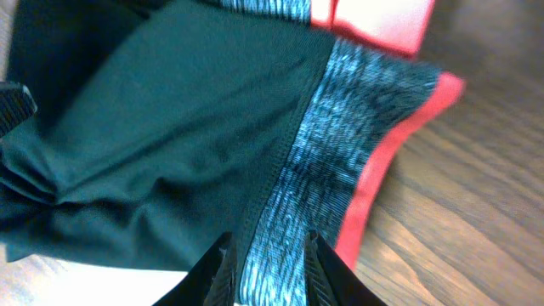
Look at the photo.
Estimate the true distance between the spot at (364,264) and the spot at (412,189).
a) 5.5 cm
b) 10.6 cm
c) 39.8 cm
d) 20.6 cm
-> a
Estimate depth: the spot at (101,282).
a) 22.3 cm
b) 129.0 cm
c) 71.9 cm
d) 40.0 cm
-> a
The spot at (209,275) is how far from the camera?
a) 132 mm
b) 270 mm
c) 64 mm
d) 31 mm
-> c
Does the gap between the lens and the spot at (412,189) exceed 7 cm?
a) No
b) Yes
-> b
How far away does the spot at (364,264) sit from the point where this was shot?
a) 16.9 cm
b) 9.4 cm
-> a
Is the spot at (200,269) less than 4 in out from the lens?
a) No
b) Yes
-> b
